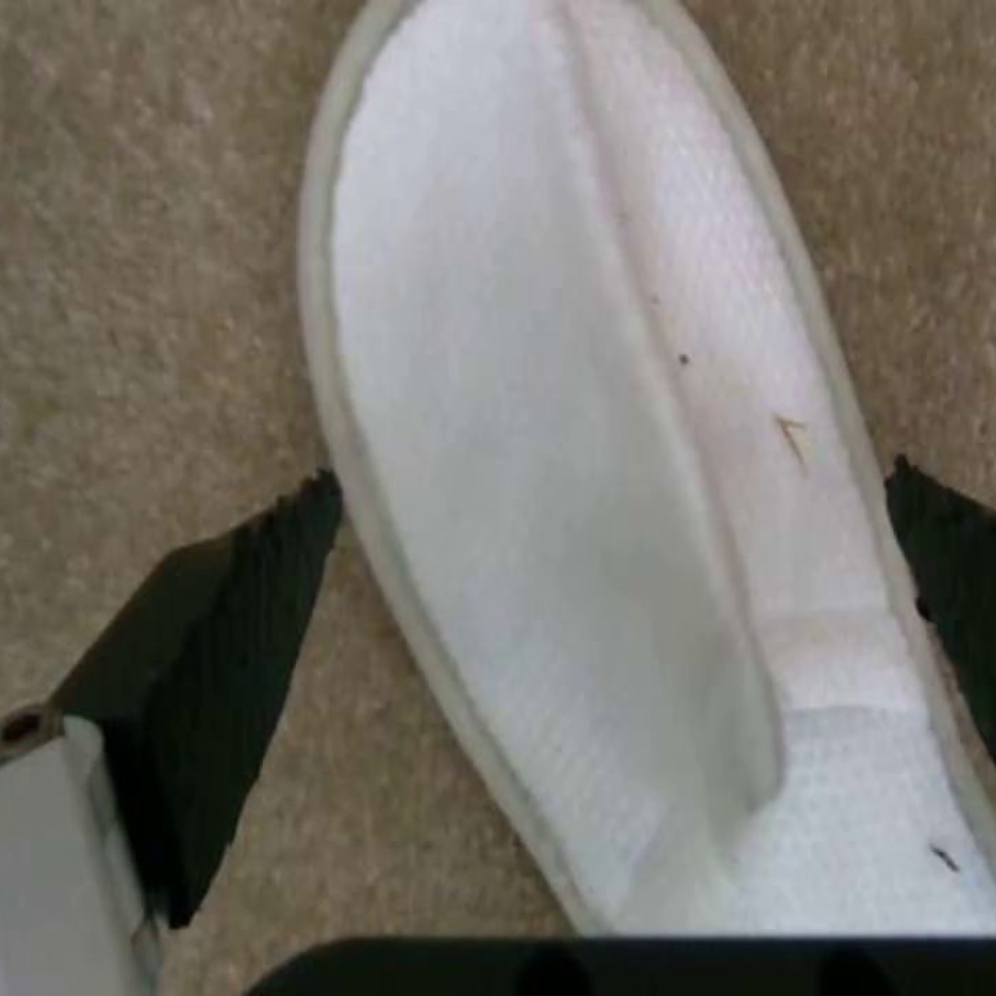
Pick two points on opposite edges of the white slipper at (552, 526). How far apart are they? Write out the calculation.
True span: about 12.1 cm
Edge pixels: (383, 589), (859, 413)
Span in the image = sqrt((859 - 383)^2 + (589 - 413)^2) = 507 px
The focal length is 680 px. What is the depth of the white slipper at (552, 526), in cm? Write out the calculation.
Distance = focal length * true span / span in the image = 680 * 12.1 / 507 = 16.2 cm
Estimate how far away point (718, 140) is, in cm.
16.1
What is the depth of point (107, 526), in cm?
16.2
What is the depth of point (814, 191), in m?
0.17
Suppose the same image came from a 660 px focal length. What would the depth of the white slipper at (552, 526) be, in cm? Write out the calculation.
Distance = focal length * true span / span in the image = 660 * 12.1 / 507 = 15.8 cm
